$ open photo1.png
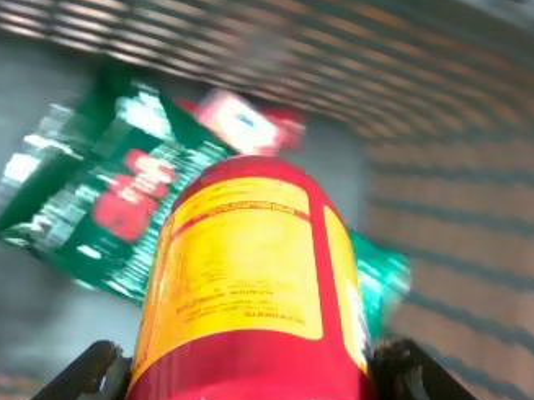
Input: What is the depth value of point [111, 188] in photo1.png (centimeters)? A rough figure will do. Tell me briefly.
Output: Close to 34cm.
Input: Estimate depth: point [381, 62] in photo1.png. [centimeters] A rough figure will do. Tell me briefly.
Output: Looks like 29cm.
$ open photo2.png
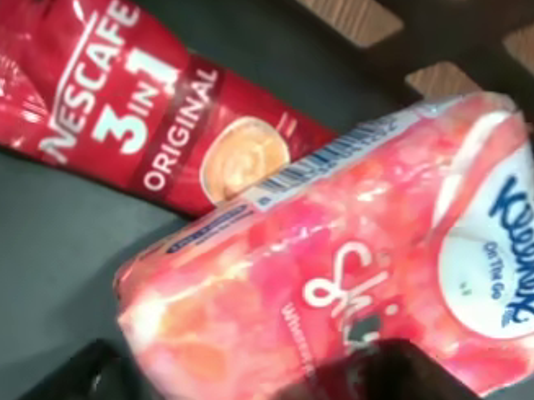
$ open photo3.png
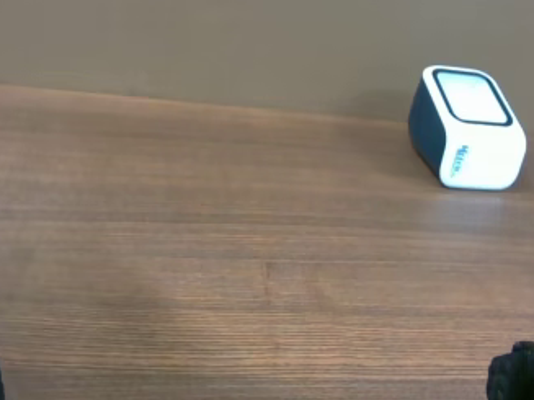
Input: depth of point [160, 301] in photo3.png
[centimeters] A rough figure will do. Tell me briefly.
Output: That's 34cm.
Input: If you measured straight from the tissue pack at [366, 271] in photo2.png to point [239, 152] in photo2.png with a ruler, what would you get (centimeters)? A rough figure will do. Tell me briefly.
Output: About 3cm apart.
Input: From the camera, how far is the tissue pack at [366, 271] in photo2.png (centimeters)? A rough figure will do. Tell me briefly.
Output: Depth: 8cm.
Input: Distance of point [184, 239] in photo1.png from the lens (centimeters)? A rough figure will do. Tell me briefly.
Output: 10cm from the camera.
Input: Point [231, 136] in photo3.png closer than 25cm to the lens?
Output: No
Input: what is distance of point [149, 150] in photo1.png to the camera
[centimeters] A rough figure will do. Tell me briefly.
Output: About 35cm from the camera.
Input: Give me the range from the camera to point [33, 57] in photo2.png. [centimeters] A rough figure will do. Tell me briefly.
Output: The camera is 9cm from point [33, 57] in photo2.png.
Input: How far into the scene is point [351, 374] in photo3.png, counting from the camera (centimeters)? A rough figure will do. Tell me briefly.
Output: Estimated at 32cm.
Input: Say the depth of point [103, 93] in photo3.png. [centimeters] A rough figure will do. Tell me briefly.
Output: That's 60cm.
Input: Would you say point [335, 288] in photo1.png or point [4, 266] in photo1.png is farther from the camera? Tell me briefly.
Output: Point [4, 266] in photo1.png is deeper.
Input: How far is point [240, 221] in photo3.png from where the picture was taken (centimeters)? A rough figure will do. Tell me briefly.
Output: I'd say 43cm.
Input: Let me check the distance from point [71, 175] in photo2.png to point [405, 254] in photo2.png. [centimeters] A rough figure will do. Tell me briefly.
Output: Roughly 6cm.
